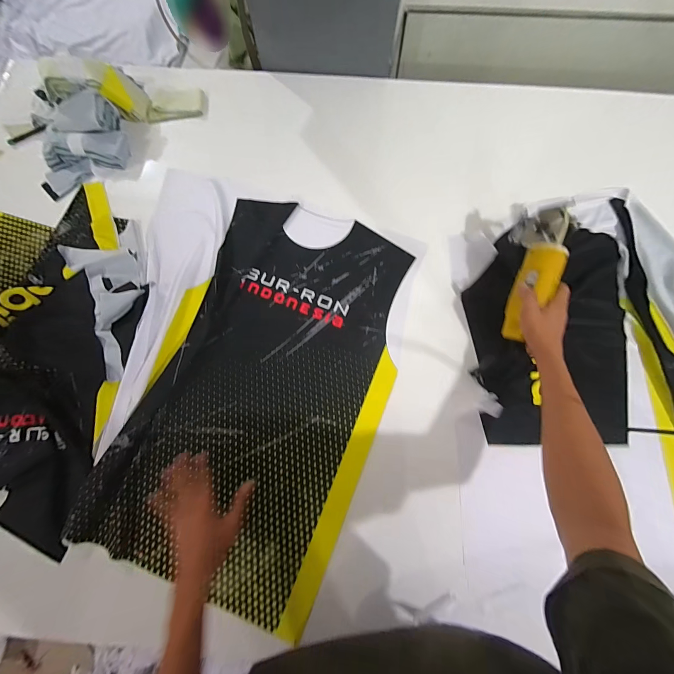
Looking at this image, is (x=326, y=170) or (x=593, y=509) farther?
(x=326, y=170)

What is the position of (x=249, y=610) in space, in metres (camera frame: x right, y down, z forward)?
(-0.149, 0.468, 0.522)

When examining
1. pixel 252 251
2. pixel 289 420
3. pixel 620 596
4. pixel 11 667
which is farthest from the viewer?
pixel 11 667

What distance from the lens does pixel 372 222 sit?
677 millimetres

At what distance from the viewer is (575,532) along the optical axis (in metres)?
0.36

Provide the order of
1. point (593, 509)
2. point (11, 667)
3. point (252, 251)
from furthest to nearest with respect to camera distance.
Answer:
point (11, 667), point (252, 251), point (593, 509)

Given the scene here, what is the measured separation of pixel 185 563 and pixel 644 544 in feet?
2.50

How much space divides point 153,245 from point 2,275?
325mm

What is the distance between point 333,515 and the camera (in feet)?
1.80

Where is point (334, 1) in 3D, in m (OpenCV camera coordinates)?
(-0.005, -0.722, 0.658)

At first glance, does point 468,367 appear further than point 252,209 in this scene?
No

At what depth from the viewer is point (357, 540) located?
21.28 inches

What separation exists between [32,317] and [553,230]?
993 millimetres

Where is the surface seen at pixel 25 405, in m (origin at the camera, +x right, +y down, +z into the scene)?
(-0.612, 0.135, 0.601)

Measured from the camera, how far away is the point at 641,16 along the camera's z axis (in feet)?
2.51

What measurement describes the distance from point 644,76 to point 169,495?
166.3 centimetres

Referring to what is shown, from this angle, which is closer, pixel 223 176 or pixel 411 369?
pixel 411 369

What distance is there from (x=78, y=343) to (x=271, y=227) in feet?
1.48

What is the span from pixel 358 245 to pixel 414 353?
0.852ft

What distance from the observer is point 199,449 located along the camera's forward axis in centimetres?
57.3

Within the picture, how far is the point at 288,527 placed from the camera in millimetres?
547

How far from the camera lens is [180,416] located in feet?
1.92

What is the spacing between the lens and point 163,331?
61.5cm
